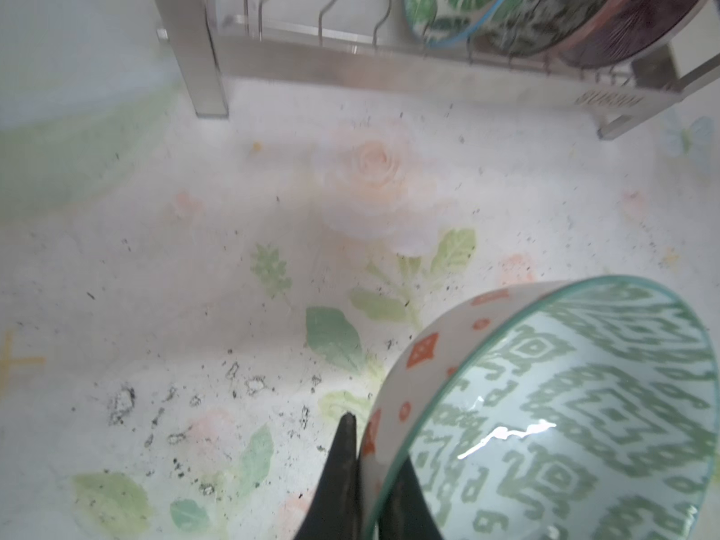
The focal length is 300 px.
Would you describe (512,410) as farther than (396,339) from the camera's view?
No

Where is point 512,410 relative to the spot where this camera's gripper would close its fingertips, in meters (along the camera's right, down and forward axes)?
(0.060, 0.005, 0.027)

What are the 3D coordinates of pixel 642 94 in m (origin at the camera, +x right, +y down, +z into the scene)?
(0.232, -0.134, 0.237)

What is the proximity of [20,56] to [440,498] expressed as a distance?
0.324m

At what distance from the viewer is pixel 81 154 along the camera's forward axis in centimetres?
18.9

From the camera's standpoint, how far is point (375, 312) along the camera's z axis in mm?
220

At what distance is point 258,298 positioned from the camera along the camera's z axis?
20.2 centimetres

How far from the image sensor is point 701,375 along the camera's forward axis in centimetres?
10.3

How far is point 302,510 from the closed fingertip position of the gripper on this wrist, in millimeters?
134

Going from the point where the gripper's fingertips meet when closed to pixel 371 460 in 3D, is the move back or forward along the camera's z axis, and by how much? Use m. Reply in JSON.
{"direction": "back", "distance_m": 0.024}

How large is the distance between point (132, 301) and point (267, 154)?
122mm

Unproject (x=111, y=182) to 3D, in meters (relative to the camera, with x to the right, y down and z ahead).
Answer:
(-0.154, -0.051, 0.191)

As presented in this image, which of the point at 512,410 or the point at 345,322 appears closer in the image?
the point at 512,410

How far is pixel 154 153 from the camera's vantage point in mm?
200

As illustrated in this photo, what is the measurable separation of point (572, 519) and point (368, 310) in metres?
0.142

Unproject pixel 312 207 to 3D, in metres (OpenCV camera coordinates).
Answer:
(-0.034, -0.043, 0.220)

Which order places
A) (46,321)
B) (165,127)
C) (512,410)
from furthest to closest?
(165,127)
(46,321)
(512,410)

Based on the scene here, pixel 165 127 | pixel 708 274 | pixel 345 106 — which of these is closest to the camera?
pixel 165 127

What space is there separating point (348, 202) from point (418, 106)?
0.354 ft

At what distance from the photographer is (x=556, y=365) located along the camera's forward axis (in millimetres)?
119

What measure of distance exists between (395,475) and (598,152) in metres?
0.372

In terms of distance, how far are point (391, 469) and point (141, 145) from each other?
0.230 m

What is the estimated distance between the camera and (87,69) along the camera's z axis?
197 millimetres

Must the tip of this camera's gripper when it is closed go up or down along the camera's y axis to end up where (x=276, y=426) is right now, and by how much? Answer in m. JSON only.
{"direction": "down", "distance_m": 0.043}

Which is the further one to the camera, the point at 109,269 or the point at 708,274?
the point at 708,274

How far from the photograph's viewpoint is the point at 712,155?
0.356m

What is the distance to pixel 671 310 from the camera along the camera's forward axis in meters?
0.094
